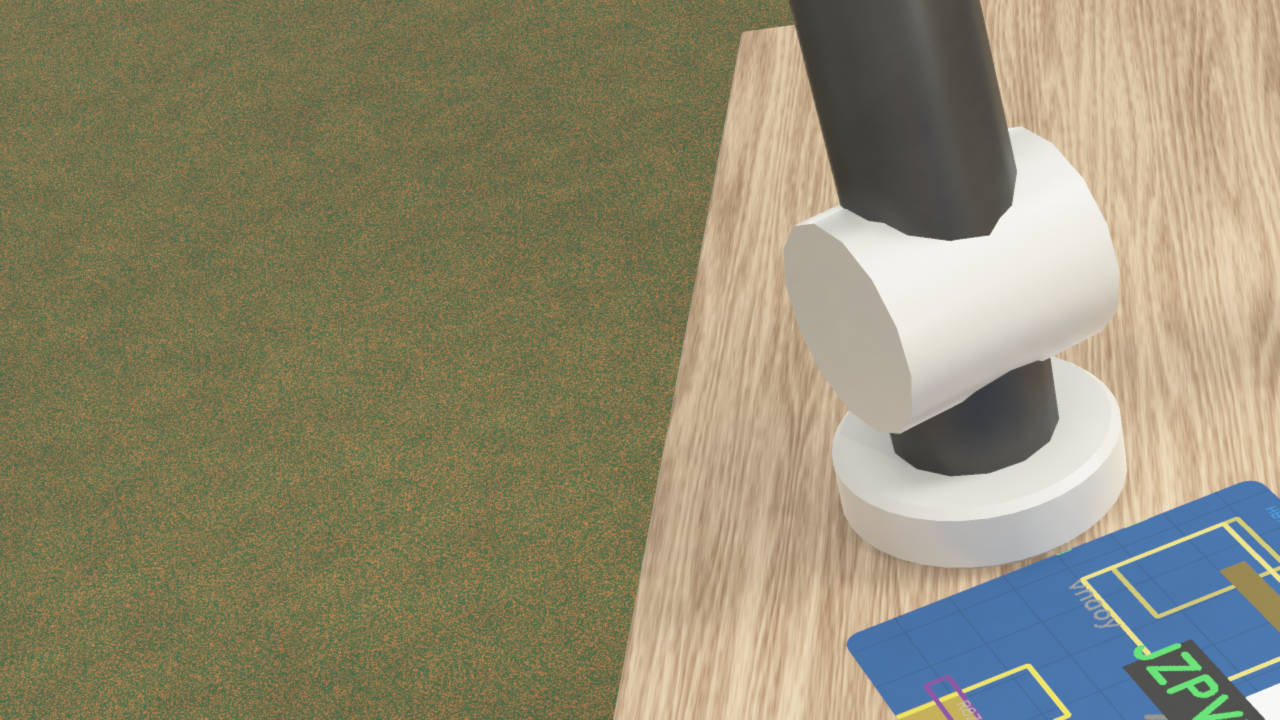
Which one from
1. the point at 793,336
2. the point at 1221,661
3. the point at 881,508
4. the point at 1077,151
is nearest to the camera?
the point at 1221,661

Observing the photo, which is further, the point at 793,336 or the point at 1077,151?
the point at 1077,151

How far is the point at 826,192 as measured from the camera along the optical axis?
150.1 centimetres

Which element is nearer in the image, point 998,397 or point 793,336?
point 998,397

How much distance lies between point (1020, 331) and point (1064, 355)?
0.603 ft

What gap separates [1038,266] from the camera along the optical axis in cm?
112.6

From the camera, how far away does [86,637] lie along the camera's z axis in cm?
238.3

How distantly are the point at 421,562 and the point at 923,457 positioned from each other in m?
1.243

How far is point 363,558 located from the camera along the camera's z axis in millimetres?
2398

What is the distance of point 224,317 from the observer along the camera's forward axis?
9.328 feet

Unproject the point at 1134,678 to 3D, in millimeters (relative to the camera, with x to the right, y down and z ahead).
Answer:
(212, 136, 1093)

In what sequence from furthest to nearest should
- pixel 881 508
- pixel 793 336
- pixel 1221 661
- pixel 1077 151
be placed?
pixel 1077 151 > pixel 793 336 > pixel 881 508 > pixel 1221 661

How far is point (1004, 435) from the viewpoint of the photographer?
117.0 centimetres

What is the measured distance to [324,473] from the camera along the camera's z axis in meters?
2.534

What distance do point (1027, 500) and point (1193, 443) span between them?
0.114 meters

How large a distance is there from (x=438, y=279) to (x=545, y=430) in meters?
0.361

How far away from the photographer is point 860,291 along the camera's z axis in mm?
1119

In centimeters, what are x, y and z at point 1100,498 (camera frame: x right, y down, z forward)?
(21.2, 6.4, 117.8)

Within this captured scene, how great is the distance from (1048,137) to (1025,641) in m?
0.458

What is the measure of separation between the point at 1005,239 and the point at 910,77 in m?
0.090

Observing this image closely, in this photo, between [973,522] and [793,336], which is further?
[793,336]

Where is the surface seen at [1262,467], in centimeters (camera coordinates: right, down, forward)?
(29.2, 5.0, 119.7)

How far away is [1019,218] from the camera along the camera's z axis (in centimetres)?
112.7
